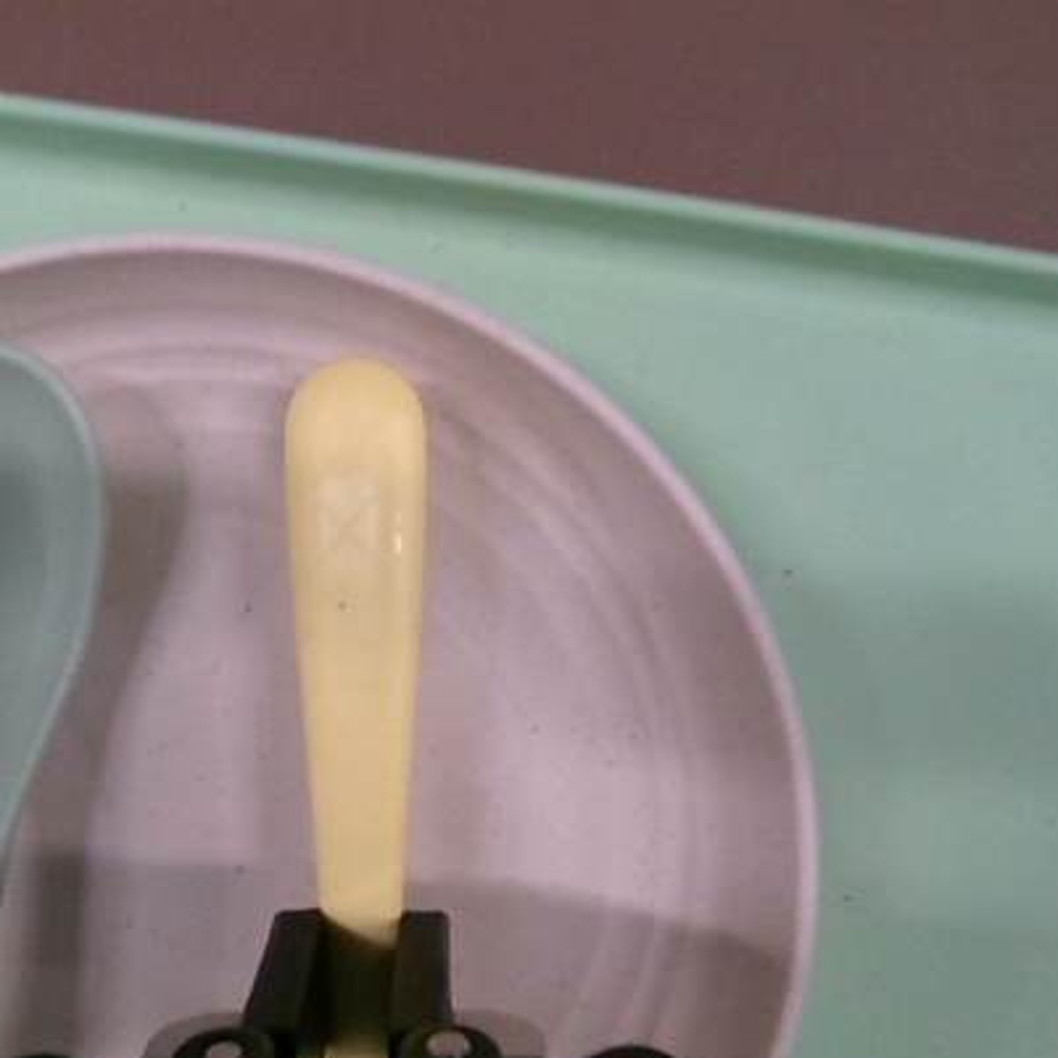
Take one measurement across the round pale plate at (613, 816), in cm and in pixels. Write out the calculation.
Real size ≈ 13.2 cm
Edge pixels: (115, 238), (205, 1011)
Apparent size = √((205 − 115)² + (1011 − 238)²) = 778 px
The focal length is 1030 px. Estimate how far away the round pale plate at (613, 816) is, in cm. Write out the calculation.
Distance from the camera = focal length × real size / apparent size = 1030 × 13.2 / 778 = 17.5 cm
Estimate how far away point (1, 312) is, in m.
0.157
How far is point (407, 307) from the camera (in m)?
0.153
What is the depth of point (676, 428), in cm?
18.1
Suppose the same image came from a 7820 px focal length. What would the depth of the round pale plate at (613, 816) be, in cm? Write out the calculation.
Distance from the camera = focal length × real size / apparent size = 7820 × 13.2 / 778 = 132.7 cm
